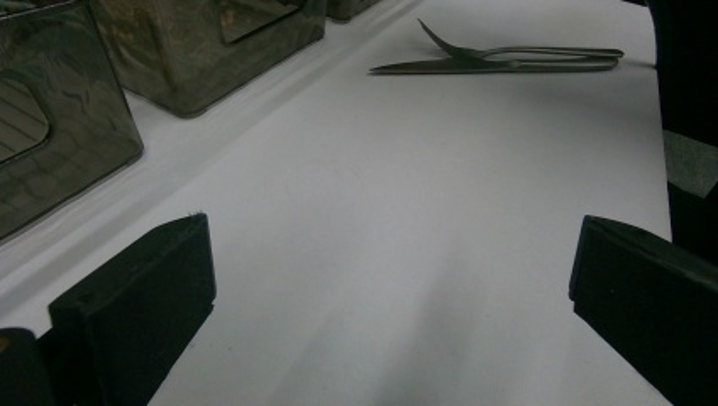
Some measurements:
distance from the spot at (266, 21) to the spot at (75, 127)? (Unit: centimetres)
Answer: 12.8 centimetres.
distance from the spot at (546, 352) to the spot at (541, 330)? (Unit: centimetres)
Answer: 0.9 centimetres.
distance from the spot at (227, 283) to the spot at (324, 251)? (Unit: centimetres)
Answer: 4.2 centimetres.
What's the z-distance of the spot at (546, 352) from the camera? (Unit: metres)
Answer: 0.142 metres.
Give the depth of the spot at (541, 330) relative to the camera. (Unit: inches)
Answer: 5.8 inches.
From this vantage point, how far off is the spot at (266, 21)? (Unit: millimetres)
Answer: 229 millimetres.
